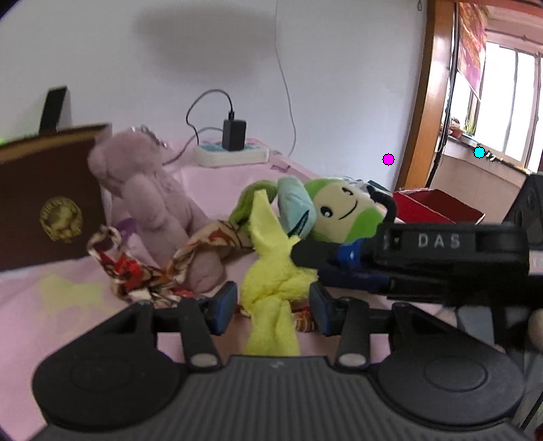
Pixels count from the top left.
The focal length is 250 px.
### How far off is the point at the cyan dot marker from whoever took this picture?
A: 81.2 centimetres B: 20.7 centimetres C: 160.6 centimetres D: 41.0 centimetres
C

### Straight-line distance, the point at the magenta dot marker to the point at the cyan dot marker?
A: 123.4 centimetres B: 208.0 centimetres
A

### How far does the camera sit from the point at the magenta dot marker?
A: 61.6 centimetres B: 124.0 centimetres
B

